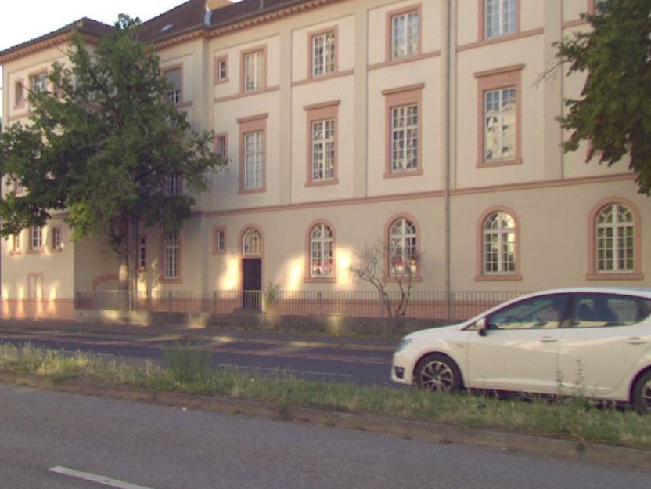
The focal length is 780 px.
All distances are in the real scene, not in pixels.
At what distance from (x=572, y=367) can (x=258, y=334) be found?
1889 centimetres

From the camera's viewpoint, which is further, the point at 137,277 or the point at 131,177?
the point at 137,277

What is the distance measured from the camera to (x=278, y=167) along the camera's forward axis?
32.8 metres

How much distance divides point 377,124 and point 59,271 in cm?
1534

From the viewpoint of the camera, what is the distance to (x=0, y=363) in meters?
12.4

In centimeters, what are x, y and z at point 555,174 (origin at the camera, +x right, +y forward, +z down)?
(716, 2663, -214)

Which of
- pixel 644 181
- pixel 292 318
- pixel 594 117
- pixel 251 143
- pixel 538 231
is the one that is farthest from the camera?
pixel 251 143

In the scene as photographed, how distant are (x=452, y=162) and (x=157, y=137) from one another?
1095 centimetres

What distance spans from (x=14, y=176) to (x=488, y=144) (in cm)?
1894

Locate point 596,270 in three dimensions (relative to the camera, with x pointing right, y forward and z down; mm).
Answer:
(8201, 25870, 820)

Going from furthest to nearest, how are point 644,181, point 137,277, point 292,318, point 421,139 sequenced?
1. point 137,277
2. point 292,318
3. point 421,139
4. point 644,181

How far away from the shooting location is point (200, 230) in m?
34.4

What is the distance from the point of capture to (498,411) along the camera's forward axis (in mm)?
8047

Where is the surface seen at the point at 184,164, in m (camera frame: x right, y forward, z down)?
(-5.86, 31.99, -3.26)

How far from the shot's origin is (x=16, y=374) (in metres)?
11.4

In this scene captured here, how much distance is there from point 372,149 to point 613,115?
12.2m

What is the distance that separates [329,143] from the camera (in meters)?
31.7

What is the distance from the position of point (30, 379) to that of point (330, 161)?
2189 centimetres

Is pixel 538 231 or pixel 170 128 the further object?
pixel 170 128

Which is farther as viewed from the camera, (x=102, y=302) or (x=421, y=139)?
(x=102, y=302)

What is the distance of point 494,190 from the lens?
2763 cm

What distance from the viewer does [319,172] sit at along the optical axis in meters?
31.9

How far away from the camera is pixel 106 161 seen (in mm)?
29598
